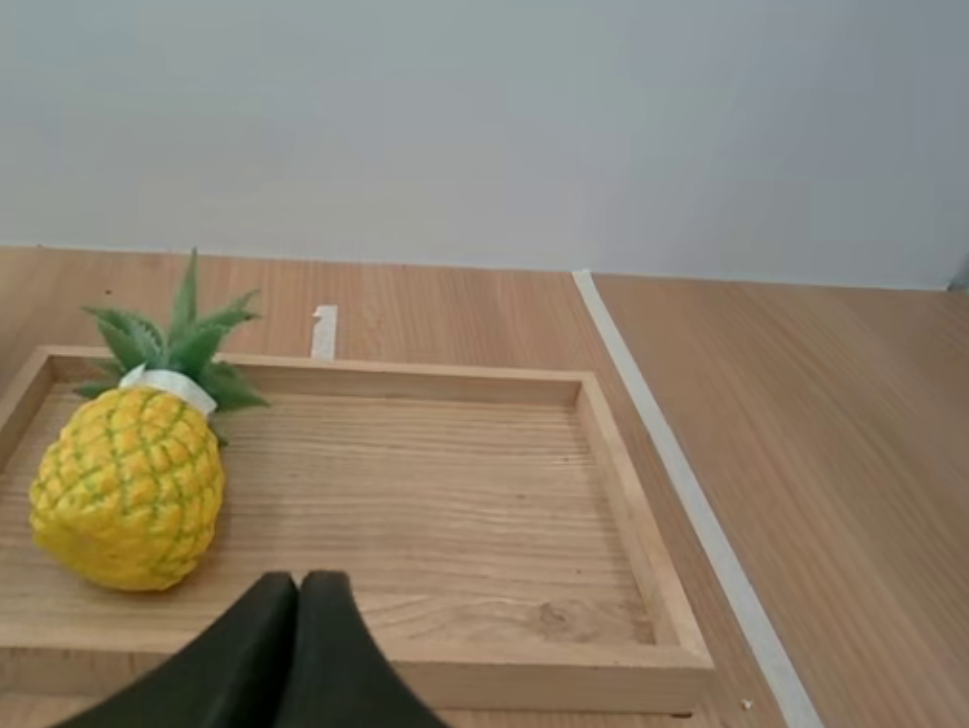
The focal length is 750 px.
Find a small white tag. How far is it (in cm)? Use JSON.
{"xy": [163, 380], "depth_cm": 26.7}
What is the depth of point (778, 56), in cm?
41.0
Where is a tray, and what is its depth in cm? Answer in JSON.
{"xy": [473, 495], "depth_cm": 30.3}
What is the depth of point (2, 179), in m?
0.45
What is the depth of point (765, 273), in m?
0.49
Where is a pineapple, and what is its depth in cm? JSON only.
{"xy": [125, 491], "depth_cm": 21.9}
